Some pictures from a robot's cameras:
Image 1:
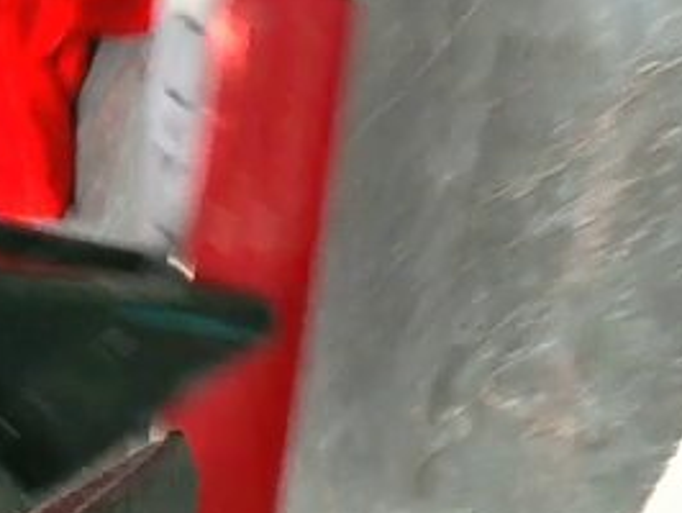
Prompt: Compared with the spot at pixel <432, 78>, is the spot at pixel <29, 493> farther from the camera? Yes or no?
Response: No

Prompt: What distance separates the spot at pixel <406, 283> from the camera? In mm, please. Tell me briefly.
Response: It's roughly 345 millimeters from the lens.

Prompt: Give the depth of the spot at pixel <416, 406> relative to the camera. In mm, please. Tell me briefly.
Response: Somewhere near 339 millimeters.

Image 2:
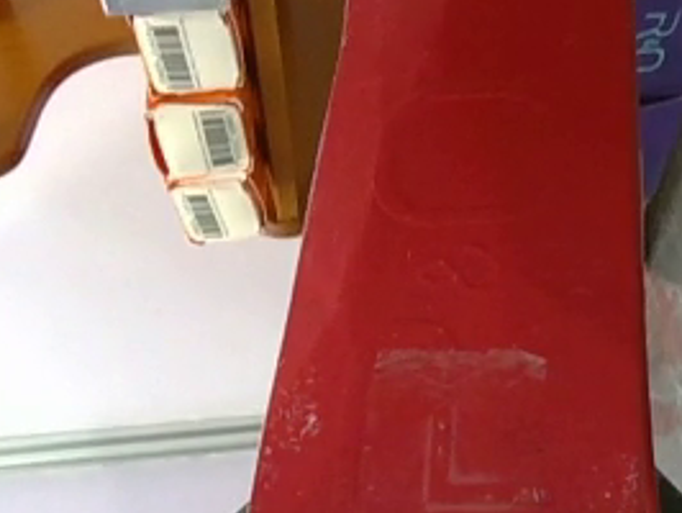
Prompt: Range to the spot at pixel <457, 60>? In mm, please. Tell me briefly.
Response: 128 millimeters from the camera.

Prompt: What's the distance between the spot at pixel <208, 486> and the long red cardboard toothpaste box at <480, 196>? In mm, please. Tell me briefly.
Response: Looks like 1038 millimeters.

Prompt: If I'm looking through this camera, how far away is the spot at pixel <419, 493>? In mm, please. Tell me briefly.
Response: It's about 96 millimeters away.

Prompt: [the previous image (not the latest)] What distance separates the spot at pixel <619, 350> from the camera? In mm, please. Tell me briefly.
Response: Around 268 millimeters.

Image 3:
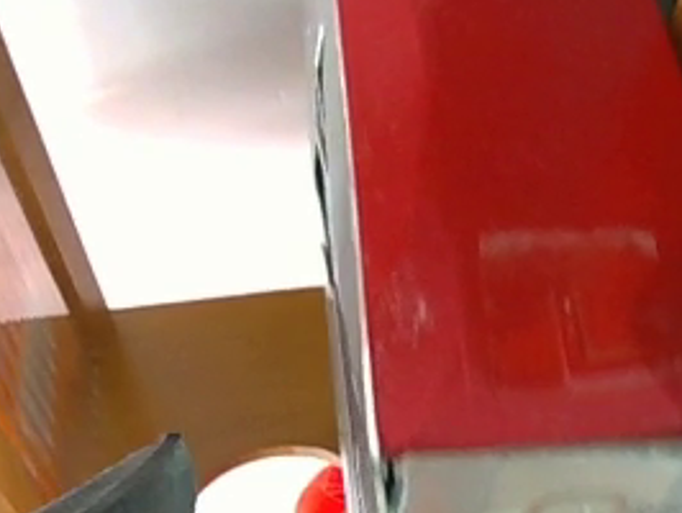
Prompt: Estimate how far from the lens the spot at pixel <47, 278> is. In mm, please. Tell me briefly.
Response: It's about 384 millimeters away.

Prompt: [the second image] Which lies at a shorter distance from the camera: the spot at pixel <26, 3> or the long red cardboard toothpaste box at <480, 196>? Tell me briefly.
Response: The nearer one is the long red cardboard toothpaste box at <480, 196>.

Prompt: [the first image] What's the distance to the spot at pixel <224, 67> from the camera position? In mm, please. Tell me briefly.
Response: Approximately 266 millimeters.

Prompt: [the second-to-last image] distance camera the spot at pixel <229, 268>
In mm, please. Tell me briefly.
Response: Its depth is about 867 millimeters.

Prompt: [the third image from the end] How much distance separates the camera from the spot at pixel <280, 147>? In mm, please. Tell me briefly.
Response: Close to 275 millimeters.

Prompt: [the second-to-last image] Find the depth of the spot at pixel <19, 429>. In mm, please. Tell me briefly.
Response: The depth is 1122 millimeters.

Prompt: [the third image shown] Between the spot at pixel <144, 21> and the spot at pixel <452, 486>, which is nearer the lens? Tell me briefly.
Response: The closer one is the spot at pixel <452, 486>.

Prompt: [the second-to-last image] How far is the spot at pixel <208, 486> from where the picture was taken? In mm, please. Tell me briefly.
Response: 1108 millimeters from the camera.

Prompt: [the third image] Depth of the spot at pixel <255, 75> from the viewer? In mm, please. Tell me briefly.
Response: Its depth is about 433 millimeters.

